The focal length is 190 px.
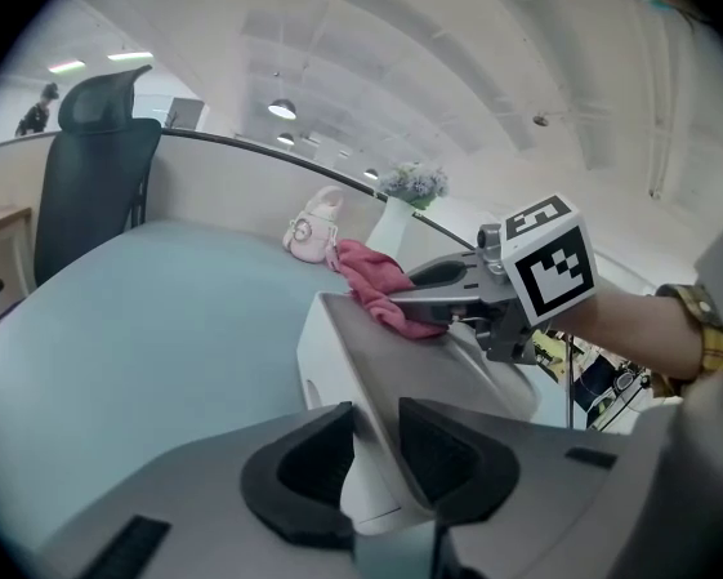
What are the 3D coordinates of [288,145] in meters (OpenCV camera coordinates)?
(-2.010, -3.921, 4.485)

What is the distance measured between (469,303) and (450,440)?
0.395 ft

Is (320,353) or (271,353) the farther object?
(271,353)

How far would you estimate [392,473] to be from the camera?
7.3cm

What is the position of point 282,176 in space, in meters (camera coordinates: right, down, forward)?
(-0.228, -0.329, 0.504)

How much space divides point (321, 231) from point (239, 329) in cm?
32.7

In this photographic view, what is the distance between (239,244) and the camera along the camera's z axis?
1.458 ft

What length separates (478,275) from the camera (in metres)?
0.16

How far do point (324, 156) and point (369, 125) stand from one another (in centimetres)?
151.5

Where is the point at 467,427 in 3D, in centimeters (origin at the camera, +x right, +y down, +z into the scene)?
(4.2, 5.5, 6.1)

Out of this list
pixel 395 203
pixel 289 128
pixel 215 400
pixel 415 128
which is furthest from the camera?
pixel 289 128

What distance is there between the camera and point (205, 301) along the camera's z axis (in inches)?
9.13

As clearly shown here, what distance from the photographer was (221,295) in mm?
256

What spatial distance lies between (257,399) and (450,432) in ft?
0.54

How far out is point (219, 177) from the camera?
1.450 feet

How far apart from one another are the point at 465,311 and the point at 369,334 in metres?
0.09

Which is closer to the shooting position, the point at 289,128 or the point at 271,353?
the point at 271,353

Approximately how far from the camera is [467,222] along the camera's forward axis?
12.565ft

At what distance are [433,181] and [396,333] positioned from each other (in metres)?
0.38

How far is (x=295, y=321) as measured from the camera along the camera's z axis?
10.84 inches

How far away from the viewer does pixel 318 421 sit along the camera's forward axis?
0.08 m

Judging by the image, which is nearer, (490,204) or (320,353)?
(320,353)

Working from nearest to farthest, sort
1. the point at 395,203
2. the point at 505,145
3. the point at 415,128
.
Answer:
the point at 395,203 < the point at 505,145 < the point at 415,128
